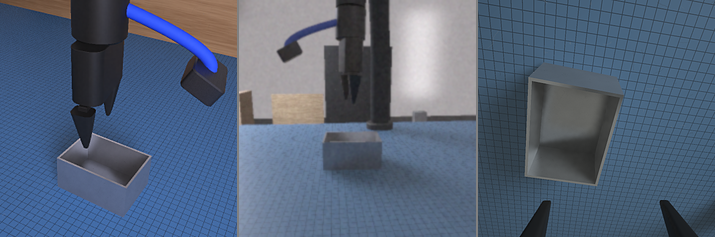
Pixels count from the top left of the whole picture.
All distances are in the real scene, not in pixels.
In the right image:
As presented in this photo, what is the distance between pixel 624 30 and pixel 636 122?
0.353 feet

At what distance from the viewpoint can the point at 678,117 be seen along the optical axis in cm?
23.7

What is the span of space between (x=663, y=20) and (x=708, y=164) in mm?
207

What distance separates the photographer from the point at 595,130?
24.0cm

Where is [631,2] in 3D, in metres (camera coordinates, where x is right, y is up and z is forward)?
(0.033, 0.108, 0.177)

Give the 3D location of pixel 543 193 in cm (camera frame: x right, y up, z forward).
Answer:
(-8.3, -11.8, 29.7)

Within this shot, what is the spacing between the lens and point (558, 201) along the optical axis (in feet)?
1.006

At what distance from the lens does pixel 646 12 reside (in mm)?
181

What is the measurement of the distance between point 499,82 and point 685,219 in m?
0.366

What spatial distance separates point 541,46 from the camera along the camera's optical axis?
194 mm

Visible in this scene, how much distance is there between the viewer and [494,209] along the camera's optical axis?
31.4 cm

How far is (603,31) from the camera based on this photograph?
0.188 meters

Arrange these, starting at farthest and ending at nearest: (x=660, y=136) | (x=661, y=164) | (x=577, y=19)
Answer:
(x=661, y=164), (x=660, y=136), (x=577, y=19)

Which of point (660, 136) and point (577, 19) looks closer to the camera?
point (577, 19)

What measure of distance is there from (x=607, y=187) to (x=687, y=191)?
0.126 m

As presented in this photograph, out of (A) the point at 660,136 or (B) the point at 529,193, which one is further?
(B) the point at 529,193

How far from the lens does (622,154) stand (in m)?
0.263
